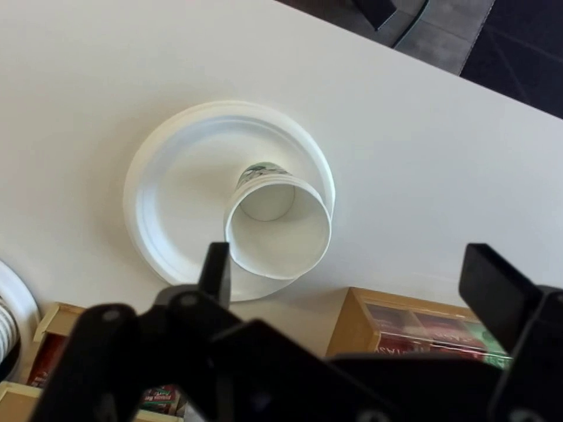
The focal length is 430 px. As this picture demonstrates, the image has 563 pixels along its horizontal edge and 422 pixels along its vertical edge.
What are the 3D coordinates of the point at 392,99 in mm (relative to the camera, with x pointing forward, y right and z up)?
(462, 117, 118)

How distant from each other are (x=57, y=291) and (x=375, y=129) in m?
0.403

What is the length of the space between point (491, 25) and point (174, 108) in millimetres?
1167

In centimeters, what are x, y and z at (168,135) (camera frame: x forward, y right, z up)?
(44.3, -11.7, 7.9)

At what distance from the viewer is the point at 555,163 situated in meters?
0.510

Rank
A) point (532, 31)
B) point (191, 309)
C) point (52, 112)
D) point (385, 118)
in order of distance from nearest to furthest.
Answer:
point (191, 309) → point (52, 112) → point (385, 118) → point (532, 31)

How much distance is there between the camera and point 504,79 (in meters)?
1.315

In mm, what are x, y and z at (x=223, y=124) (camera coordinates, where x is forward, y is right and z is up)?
(445, -61, 90)

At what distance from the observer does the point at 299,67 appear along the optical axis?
1.437 ft

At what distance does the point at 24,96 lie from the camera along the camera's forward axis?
16.27 inches

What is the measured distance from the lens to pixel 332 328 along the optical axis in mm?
554

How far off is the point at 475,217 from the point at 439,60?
913 millimetres

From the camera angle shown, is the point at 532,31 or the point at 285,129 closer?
the point at 285,129

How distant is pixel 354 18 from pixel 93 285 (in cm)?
104.5

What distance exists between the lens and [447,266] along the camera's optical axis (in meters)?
0.541

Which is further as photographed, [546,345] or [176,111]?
[176,111]

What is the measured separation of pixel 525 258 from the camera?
55.1cm

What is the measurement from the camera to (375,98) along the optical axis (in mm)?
459

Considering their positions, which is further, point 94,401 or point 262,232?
point 262,232

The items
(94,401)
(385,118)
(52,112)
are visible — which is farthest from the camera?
(385,118)

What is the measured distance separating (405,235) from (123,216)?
0.326m

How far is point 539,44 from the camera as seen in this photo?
129.4 cm

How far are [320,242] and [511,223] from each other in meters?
0.285
